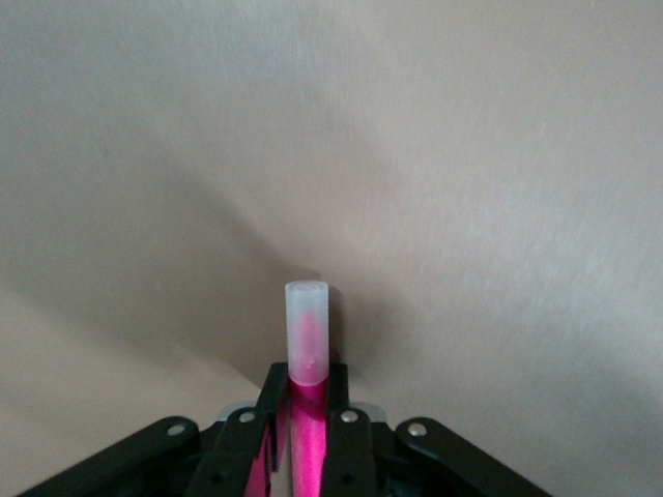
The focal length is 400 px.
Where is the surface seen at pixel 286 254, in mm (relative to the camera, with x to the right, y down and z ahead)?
(-18, 0, 151)

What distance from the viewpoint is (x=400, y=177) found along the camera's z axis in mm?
142

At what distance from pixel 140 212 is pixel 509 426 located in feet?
0.548

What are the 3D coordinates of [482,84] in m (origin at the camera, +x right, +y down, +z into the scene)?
(0.049, -0.056, 0.133)

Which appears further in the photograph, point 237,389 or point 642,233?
point 237,389

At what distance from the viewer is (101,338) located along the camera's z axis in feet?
0.540

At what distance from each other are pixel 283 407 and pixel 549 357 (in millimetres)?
102

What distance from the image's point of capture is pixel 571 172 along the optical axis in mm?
137

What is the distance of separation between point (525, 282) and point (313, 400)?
8.9 cm

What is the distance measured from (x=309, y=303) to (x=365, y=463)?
6.0cm

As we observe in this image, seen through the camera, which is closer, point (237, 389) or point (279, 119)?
point (279, 119)

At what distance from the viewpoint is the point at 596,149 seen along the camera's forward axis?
13.4 centimetres

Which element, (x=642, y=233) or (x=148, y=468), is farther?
(x=642, y=233)

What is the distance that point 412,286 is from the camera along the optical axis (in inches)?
5.91

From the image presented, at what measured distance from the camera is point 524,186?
13.9cm

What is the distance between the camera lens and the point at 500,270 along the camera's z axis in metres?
0.146

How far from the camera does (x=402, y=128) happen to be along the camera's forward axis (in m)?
0.138

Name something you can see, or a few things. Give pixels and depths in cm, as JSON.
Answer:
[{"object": "pink marker", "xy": [308, 342], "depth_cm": 14.1}]
